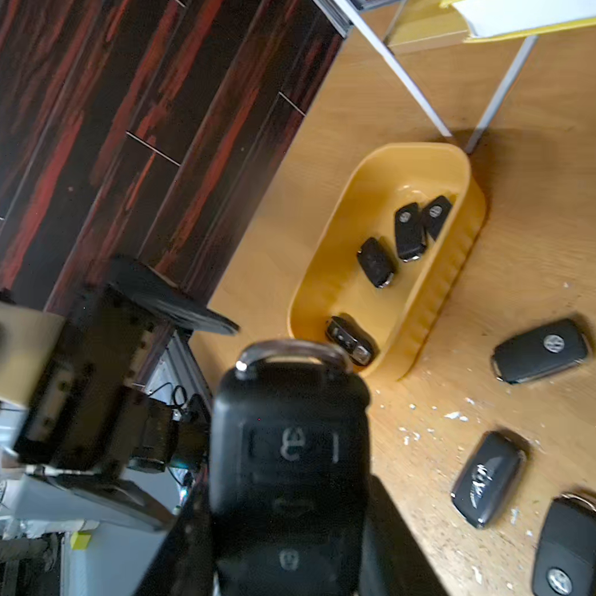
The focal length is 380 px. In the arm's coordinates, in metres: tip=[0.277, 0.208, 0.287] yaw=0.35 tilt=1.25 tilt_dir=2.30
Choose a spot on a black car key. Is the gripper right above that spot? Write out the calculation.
Black car key: at (569, 562)
Spot straight below the gripper: (586, 547)
Offset right in the image ≈ -0.012 m
Offset up in the image ≈ -0.007 m
Image right, in the arm's axes = (cos(yaw), sin(yaw)) = (cos(0.35), sin(0.35)) = (0.939, 0.343)
Image up, in the arm's axes = (-sin(yaw), cos(yaw)) = (-0.343, 0.939)
Move = offset right × image right + offset up × image up = -0.012 × (0.939, 0.343) + (-0.007) × (-0.343, 0.939) = (-0.009, -0.011) m
New position = tip + move = (0.277, 0.208) + (-0.009, -0.011) = (0.268, 0.197) m
Distance to move = √((-0.009)² + (-0.011)²) = 0.014 m
Lined up (within 0.02 m)? 0.014 < 0.02, so yes
